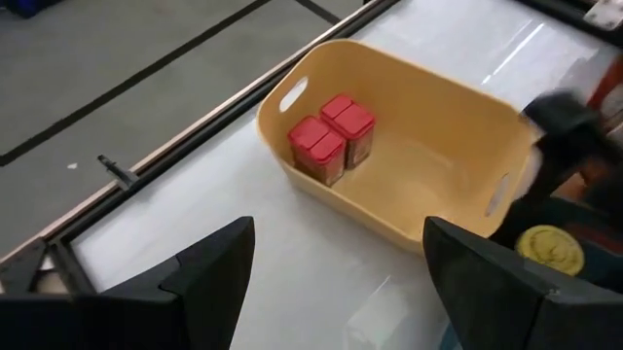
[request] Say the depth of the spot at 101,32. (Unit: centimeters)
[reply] 192.0 cm, roughly.
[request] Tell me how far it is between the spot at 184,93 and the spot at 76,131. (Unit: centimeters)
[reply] Just about 56.4 cm.
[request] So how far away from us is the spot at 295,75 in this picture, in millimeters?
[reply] It's 391 mm away.
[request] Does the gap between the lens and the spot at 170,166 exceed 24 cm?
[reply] Yes.
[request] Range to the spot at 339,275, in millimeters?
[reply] Depth: 391 mm.
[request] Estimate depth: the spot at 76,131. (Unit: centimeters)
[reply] 157.3 cm, roughly.
